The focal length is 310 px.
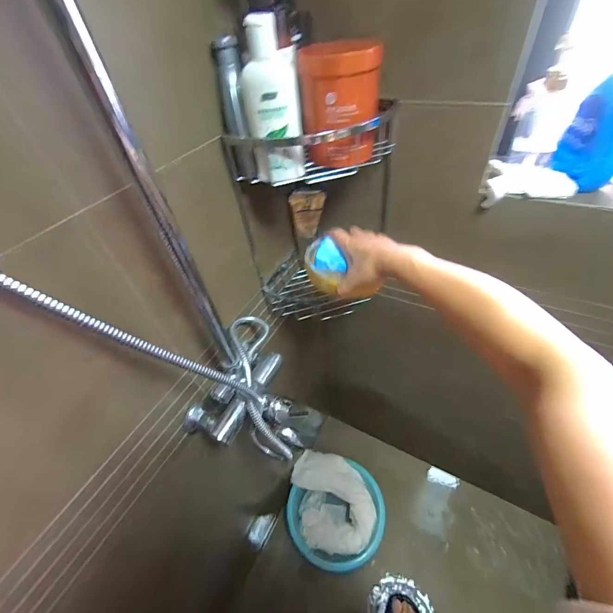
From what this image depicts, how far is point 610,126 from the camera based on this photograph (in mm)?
415

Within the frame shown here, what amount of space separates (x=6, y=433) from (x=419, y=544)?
1.39 metres

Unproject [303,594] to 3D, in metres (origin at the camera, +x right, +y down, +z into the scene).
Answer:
(-0.013, 1.171, 1.273)

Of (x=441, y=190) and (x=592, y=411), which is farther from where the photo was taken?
(x=441, y=190)

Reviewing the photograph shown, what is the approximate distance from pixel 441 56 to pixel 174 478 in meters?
0.89

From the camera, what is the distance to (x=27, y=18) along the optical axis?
0.823 feet

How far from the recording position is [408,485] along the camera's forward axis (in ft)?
4.49

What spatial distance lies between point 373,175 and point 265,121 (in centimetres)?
27.0

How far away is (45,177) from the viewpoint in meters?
0.30

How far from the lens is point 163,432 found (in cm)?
53.2

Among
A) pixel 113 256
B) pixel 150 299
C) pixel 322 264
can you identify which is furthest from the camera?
pixel 322 264

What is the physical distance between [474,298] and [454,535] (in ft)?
4.31

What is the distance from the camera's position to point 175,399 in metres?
0.54

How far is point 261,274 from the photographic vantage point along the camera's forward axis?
65.2cm

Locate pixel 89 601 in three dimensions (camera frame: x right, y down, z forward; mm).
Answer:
(-369, 502, 536)

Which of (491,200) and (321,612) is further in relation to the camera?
(321,612)

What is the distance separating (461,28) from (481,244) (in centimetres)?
31.7

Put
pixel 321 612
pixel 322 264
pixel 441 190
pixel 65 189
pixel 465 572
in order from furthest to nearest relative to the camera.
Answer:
pixel 321 612
pixel 465 572
pixel 441 190
pixel 322 264
pixel 65 189

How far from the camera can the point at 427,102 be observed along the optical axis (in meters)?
0.47

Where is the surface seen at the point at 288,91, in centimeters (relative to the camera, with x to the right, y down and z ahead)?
(-2.2, -26.9, 39.1)

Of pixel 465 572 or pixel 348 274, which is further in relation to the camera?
pixel 465 572

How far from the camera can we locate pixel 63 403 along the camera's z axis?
43.1 centimetres

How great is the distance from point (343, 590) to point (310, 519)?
37.4cm
